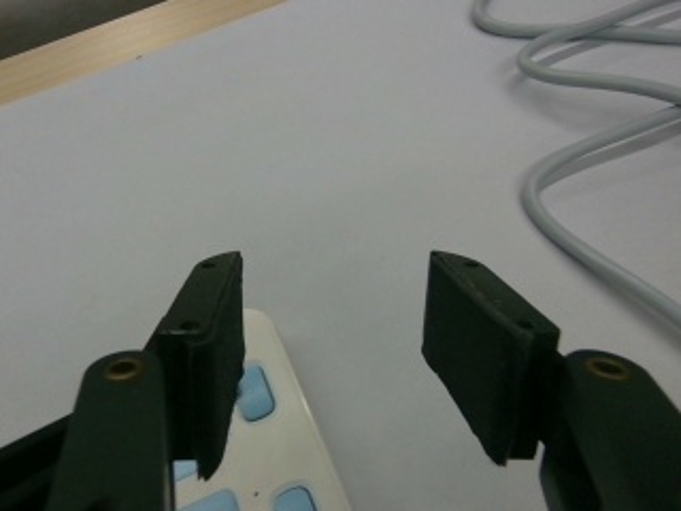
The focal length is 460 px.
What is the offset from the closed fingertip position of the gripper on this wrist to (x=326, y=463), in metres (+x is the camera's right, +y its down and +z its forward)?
(-0.003, 0.057, 0.029)

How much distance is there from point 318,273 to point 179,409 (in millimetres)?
145

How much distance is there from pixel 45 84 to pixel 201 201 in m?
0.199

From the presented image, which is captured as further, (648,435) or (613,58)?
(613,58)

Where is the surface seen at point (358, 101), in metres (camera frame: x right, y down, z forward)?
(0.010, -0.091, 0.275)

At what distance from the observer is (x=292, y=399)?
0.153 metres

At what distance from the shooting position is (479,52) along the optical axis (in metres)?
0.295

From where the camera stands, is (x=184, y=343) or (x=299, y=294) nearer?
(x=184, y=343)

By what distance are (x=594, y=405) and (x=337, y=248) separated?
6.45 inches

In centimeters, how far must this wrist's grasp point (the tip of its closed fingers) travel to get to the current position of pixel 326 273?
10.1

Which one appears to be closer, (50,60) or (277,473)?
(277,473)

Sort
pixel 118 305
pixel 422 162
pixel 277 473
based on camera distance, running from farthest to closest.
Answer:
pixel 422 162
pixel 118 305
pixel 277 473

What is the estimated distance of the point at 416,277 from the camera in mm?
213

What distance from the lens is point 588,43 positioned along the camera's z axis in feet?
0.966

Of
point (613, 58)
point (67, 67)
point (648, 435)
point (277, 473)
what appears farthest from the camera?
point (67, 67)

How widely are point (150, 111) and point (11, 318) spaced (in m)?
0.145

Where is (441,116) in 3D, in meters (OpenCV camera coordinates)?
(0.056, -0.079, 0.266)

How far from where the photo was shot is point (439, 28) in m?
0.310

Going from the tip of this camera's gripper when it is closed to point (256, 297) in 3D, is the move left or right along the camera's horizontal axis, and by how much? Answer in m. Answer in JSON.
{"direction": "left", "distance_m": 0.038}

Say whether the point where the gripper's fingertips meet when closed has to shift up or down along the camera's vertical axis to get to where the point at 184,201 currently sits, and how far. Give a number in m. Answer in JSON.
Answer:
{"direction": "up", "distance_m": 0.036}

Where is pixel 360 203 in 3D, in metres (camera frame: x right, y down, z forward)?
(0.010, -0.026, 0.236)

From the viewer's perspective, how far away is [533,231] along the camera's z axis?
0.735 feet

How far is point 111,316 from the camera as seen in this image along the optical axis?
0.205 metres

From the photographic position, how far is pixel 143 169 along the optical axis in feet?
0.830

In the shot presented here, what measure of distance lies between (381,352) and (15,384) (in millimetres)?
160

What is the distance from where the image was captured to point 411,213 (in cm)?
23.1

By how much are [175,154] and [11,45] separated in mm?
1714
